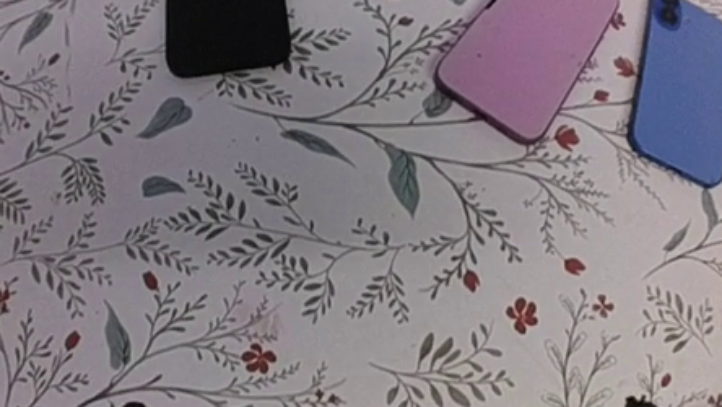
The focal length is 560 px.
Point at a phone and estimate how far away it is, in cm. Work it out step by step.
Location: (513, 69)
Edges: (482, 11), (578, 75)
Size in the image = sqrt((578 - 482)^2 + (75 - 11)^2) = 115 px
Real size: about 6.9 cm
Depth = focal length * real size / size in the image = 560 * 6.9 / 115 = 33.6 cm
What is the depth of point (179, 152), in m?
0.273
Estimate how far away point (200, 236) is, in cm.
25.7
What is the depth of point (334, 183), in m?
0.276
